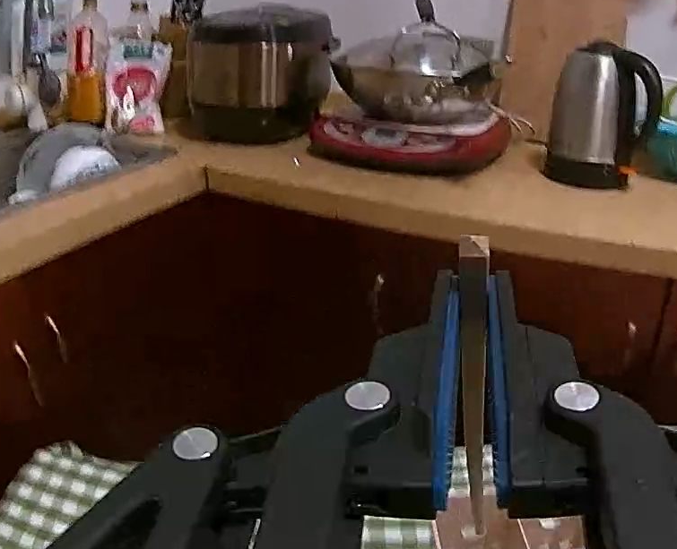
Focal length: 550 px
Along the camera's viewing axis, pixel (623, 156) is 30.1 in out.
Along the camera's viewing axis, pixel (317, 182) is 32.4 in out.
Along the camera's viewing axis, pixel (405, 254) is 30.6 in out.
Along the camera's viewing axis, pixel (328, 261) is 33.3 in out.
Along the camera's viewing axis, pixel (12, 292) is 23.6 in out.
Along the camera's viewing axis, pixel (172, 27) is 42.9 in out.
